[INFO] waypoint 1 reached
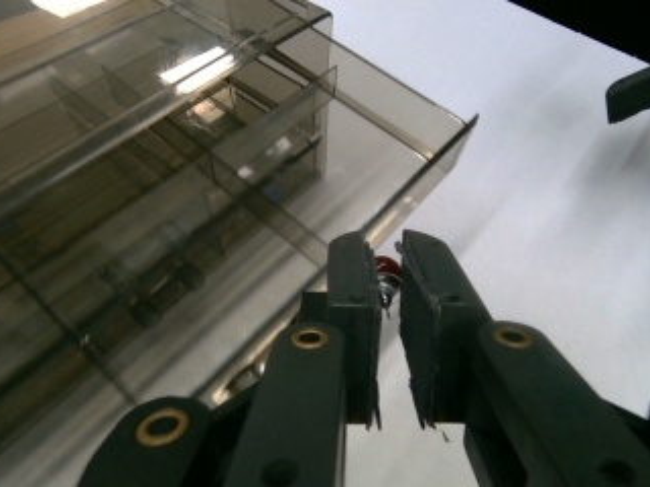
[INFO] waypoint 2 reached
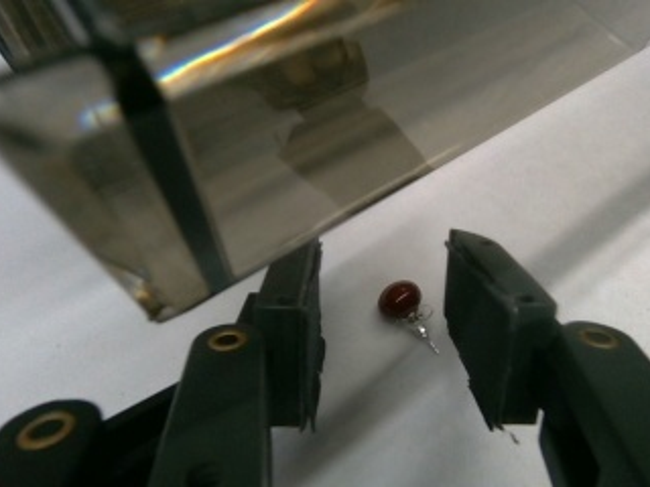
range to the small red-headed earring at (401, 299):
11 cm
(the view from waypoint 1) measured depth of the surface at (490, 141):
30 cm
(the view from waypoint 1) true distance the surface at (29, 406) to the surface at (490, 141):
30 cm
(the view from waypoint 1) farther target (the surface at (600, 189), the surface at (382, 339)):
The surface at (600, 189)
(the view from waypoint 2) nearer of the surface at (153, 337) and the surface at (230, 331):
The surface at (230, 331)
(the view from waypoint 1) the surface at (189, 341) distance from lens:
21 cm
